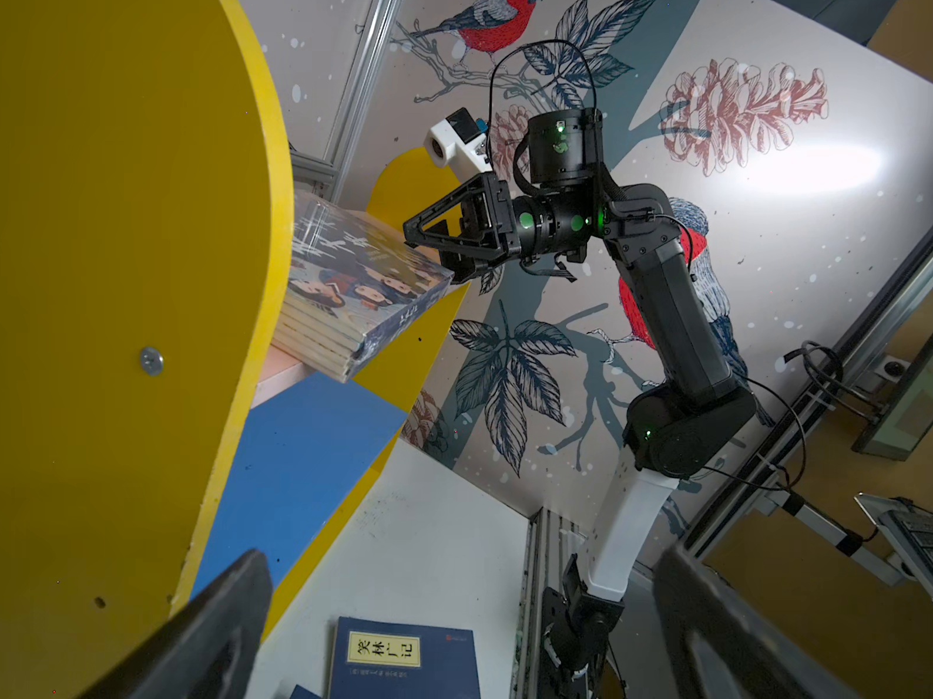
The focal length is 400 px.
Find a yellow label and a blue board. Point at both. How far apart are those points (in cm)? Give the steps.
Yellow label: at (374, 648), depth ≈ 48.0 cm
Blue board: at (319, 433), depth ≈ 55.7 cm
Offset across the image ≈ 24.6 cm
Depth offset = 55.7 - 48.0 = 7.7 cm
Straight-line distance = √(offset across the image² + depth offset²) = √(24.6² + 7.7²) = 25.8 cm
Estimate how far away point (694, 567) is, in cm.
8.3
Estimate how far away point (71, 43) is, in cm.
13.1
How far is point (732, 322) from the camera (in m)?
0.723
